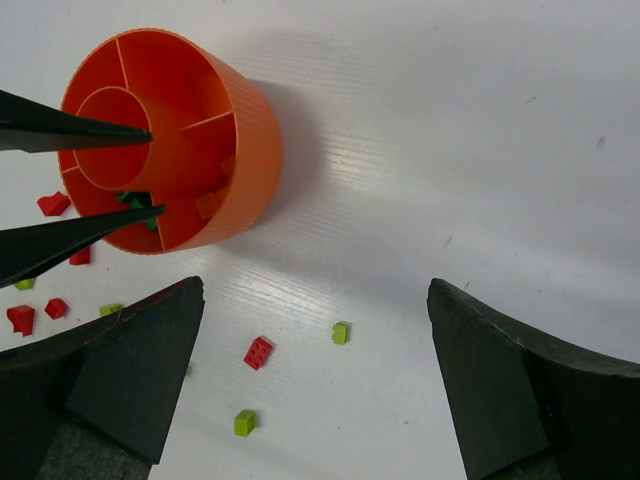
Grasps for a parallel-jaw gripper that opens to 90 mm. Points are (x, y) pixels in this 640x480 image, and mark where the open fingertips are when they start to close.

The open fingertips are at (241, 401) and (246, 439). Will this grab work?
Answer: Yes

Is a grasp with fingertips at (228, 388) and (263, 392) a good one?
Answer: No

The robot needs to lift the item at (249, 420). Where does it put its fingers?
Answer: [[229, 417], [264, 423]]

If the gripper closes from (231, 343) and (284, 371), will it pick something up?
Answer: Yes

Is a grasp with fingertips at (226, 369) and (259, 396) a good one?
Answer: No

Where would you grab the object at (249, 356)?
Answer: [[242, 340], [276, 365]]

